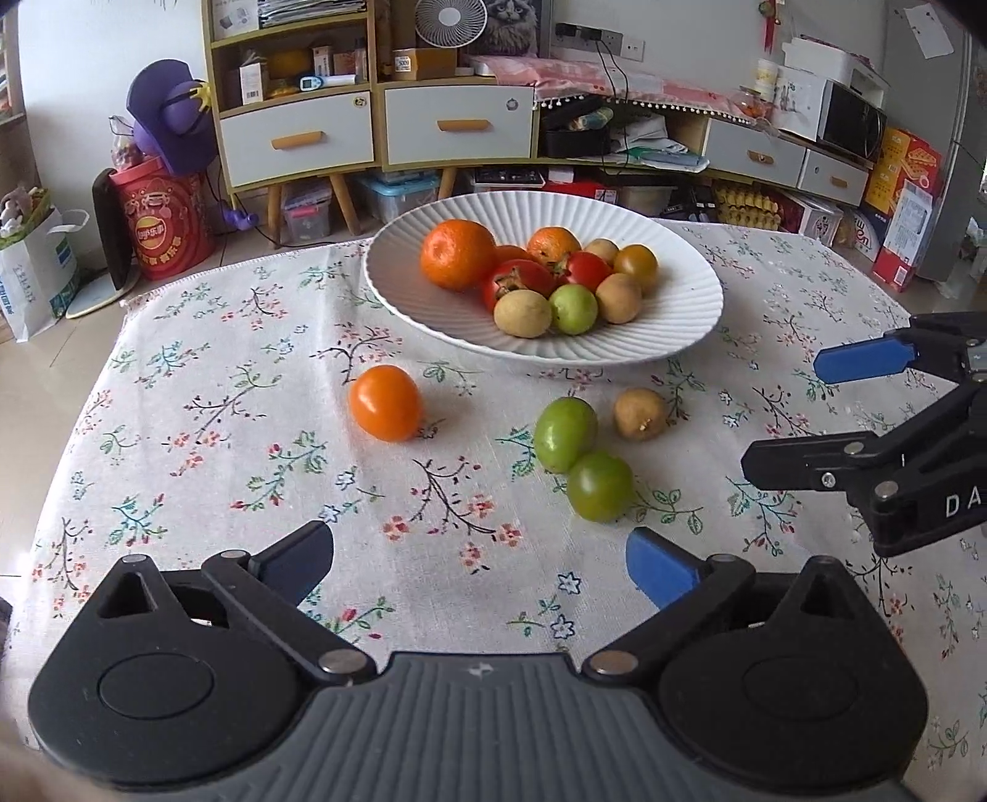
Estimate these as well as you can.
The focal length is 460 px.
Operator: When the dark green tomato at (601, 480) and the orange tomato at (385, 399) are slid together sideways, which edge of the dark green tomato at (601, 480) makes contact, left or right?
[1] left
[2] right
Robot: [1] left
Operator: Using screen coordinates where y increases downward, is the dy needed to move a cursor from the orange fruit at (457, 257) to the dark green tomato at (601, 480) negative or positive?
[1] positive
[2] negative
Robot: [1] positive
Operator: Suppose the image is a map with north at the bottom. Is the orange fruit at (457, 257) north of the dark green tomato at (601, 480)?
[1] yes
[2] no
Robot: [2] no
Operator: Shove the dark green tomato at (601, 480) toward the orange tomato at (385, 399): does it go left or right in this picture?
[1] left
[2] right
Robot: [1] left
